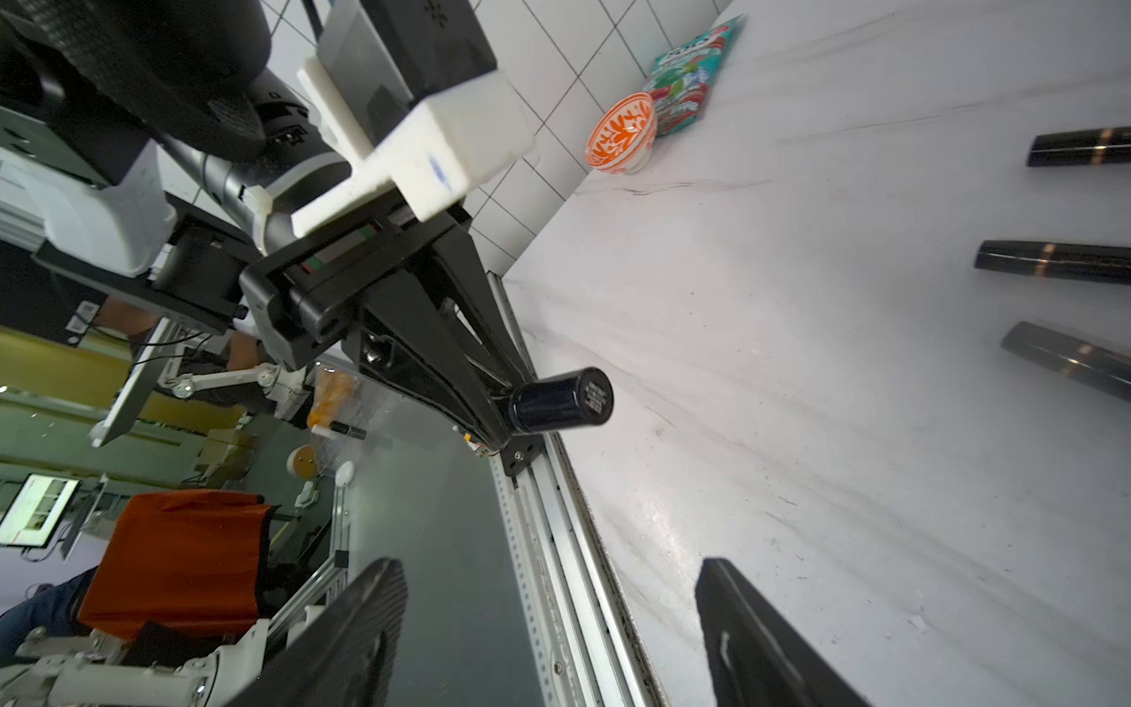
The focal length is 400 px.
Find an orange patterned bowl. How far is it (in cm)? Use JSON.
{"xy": [622, 121], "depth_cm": 59.4}
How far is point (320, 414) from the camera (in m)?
0.955
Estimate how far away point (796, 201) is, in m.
0.399
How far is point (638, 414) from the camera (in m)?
0.435
